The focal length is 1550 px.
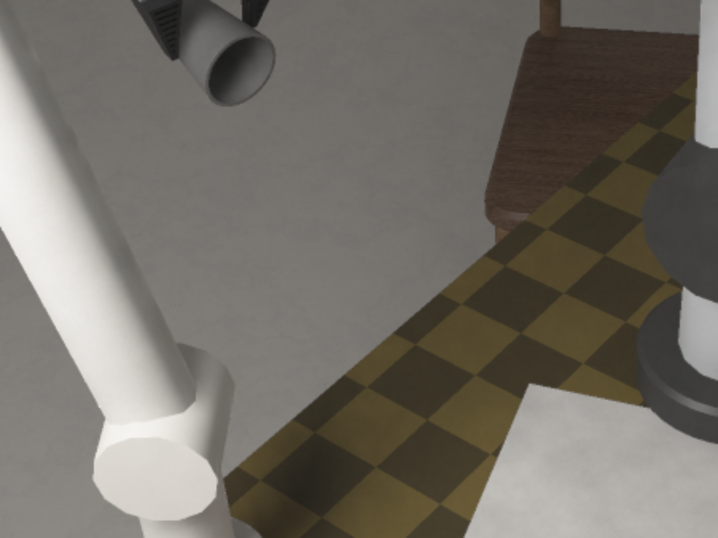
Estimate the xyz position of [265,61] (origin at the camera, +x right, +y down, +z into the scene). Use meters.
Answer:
(-0.074, -0.164, 1.236)

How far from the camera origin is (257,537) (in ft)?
3.267

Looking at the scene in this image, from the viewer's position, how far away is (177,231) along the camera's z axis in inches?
100.23

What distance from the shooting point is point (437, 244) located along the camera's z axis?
2.472 metres

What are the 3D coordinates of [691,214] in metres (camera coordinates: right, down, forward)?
(0.210, -0.035, 0.974)

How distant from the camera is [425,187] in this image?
2590 mm

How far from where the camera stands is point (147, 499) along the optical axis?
885 millimetres

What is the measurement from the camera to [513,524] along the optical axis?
103.0 cm

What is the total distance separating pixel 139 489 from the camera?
0.881 meters

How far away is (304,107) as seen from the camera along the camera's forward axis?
279.6 cm

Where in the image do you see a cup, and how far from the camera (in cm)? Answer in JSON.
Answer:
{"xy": [234, 64], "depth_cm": 125.3}
